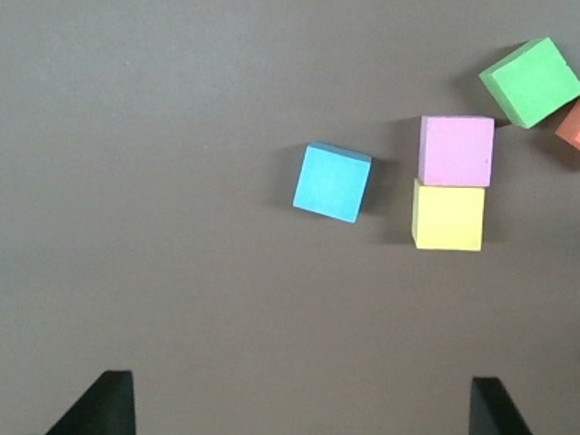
Question: If someone pokes the right side of the yellow block located at (447, 213) from the camera's perspective, does it slide farther or closer with respect to the light-blue cube located at (332, 179)?
Answer: closer

Question: If the yellow block located at (447, 213) were moved halfway toward the light-blue cube located at (332, 179), would it then be right of the light-blue cube located at (332, 179) in the camera's view?
Answer: yes

